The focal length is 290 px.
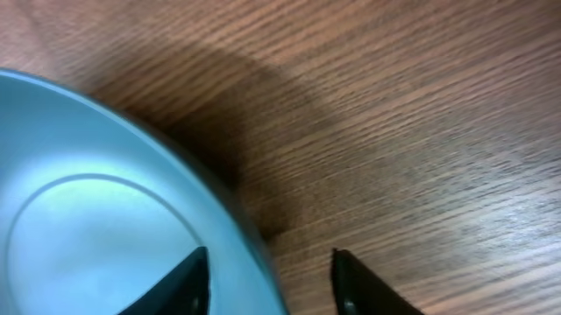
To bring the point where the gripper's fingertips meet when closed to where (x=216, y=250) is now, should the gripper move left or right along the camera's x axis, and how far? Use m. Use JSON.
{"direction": "left", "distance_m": 0.027}

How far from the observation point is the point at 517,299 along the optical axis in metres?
0.12

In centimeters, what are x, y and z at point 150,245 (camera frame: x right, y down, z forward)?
(-5.9, 4.1, 13.0)

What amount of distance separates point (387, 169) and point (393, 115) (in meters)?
0.02

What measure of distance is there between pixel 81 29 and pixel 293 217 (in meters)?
0.12

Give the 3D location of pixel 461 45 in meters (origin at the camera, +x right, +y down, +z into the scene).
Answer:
(0.068, -0.041, 0.104)

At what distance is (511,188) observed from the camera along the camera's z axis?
110 mm

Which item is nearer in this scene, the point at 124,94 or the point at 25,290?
the point at 124,94

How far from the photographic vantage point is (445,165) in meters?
0.11

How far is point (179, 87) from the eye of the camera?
12.0 cm

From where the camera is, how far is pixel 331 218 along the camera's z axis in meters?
0.12

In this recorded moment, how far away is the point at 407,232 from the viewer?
0.386 ft

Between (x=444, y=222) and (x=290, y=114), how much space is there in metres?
0.08

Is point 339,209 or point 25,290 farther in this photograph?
point 25,290

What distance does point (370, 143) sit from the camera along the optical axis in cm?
11.4

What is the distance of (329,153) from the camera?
0.12 m

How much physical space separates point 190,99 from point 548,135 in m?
0.14

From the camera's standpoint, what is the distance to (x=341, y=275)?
0.08 m

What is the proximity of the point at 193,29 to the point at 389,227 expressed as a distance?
4.53 inches

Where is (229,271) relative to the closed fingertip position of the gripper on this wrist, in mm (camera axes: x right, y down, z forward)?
(-21, 15, 28)

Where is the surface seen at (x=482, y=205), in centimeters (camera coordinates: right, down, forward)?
(8.1, 1.9, 11.2)

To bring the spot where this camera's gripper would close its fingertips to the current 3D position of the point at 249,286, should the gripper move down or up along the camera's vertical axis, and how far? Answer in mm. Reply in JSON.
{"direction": "down", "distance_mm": 20}

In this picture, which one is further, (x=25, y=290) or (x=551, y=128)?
(x=25, y=290)

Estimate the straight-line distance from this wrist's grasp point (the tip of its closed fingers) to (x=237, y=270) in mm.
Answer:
34
